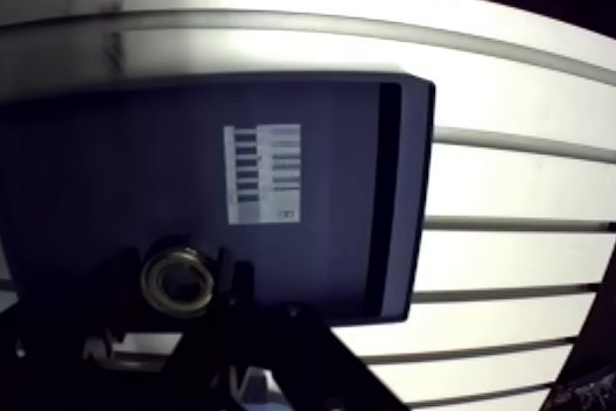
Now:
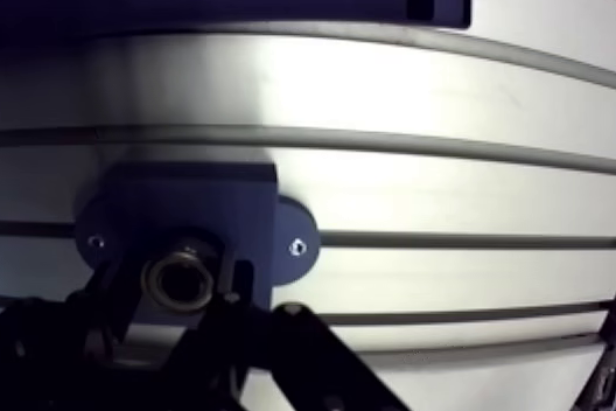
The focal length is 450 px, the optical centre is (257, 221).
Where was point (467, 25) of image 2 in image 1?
[405, 318]
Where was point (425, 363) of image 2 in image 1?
out of view
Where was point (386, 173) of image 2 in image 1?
hidden
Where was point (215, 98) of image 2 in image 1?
hidden
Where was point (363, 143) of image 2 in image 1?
hidden
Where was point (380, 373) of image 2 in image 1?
out of view
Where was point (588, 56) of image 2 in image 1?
[517, 282]
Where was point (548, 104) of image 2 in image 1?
[476, 321]
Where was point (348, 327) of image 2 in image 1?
out of view
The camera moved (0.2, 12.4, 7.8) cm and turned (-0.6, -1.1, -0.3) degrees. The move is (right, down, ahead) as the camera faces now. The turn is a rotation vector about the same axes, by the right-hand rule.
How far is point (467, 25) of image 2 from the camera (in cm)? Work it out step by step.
Same point in image 1: (405, 318)
Lens distortion: too large to triangulate
Estimated depth ≈ 14.5 cm
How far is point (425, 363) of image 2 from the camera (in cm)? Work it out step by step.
Same point in image 1: out of view, so can't triangulate
Estimated depth ≈ 24.6 cm
